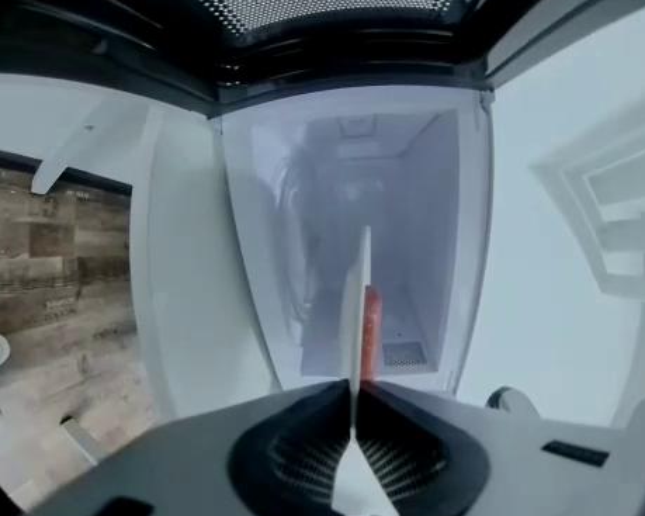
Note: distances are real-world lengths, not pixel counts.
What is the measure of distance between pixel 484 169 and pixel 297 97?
0.163m

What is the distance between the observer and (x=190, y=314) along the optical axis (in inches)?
6.41

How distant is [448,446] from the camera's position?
0.134 ft

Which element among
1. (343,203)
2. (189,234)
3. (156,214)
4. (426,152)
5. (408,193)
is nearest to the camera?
(156,214)

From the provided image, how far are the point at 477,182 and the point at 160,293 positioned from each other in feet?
0.855

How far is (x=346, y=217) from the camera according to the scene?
0.419m

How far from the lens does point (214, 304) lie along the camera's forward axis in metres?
0.192

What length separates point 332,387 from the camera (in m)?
0.091

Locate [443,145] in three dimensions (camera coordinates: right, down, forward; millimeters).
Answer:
(110, -109, 171)

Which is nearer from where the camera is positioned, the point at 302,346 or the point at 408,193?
the point at 302,346

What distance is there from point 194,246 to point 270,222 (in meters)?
0.074

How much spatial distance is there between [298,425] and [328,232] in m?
0.385

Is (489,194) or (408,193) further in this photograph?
(408,193)

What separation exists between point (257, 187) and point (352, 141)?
229mm

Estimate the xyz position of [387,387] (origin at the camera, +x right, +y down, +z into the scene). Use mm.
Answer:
(30, 62, 87)

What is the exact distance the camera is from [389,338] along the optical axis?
0.278 metres

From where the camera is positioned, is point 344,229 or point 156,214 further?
point 344,229

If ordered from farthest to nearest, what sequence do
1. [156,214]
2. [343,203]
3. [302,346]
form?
[343,203], [302,346], [156,214]

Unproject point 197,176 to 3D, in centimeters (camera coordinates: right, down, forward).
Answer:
(-10.7, -7.1, 16.8)

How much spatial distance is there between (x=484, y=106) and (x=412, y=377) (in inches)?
11.06

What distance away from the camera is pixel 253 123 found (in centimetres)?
16.4

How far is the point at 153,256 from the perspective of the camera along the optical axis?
131mm

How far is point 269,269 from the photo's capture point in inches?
8.09
